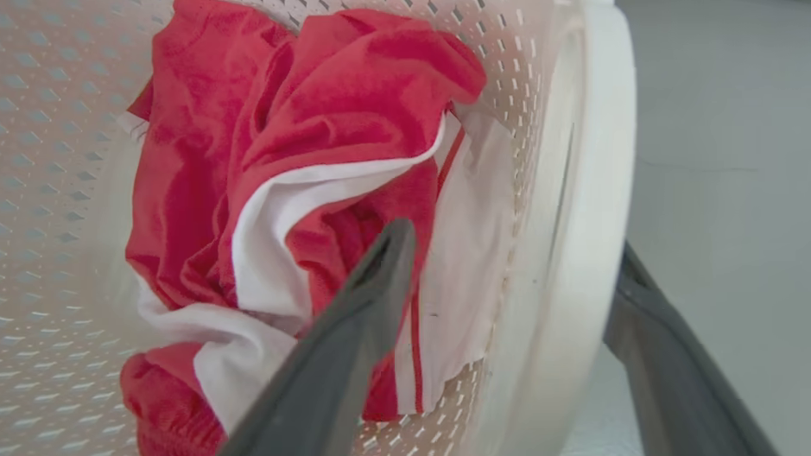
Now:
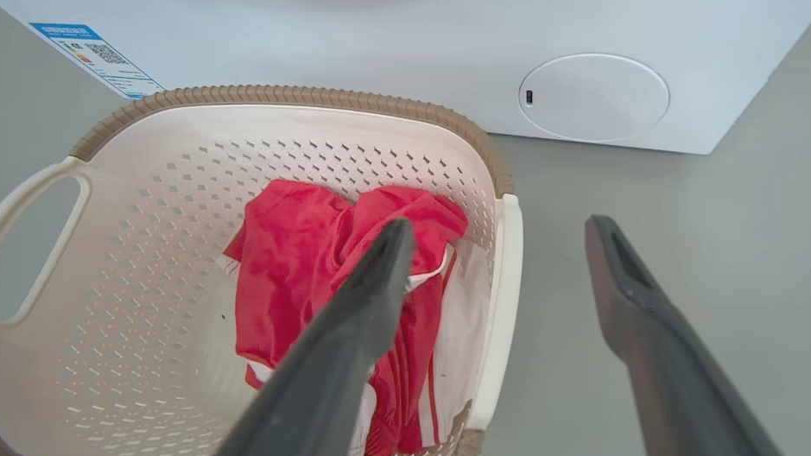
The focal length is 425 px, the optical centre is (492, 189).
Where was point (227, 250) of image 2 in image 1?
[133, 107]
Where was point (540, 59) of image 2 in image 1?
out of view
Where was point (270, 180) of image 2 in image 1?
out of view
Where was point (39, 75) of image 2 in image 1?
out of view
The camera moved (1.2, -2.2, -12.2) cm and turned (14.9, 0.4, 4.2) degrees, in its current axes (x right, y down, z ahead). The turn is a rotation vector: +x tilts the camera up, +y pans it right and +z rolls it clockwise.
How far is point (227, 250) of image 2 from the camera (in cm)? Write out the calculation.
Same point in image 1: (133, 107)
Lens distortion: too large to triangulate
Estimated depth ≈ 36.7 cm
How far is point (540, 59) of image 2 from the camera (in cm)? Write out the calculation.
Same point in image 1: out of view, so can't triangulate
Estimated depth ≈ 36.1 cm
